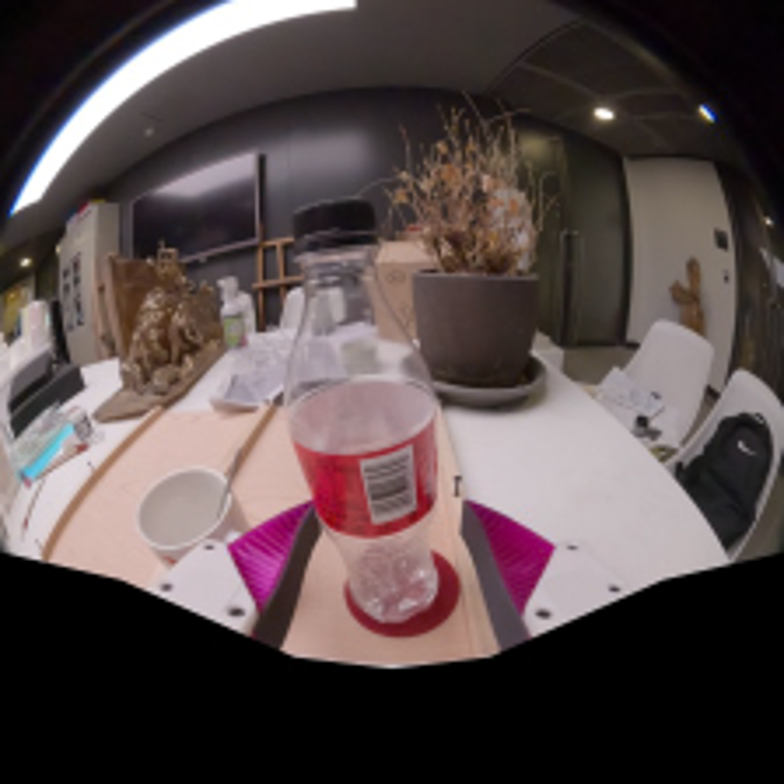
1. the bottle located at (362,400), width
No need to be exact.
5 cm.
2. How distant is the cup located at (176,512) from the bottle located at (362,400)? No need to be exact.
22 cm.
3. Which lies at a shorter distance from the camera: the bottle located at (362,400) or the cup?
The bottle.
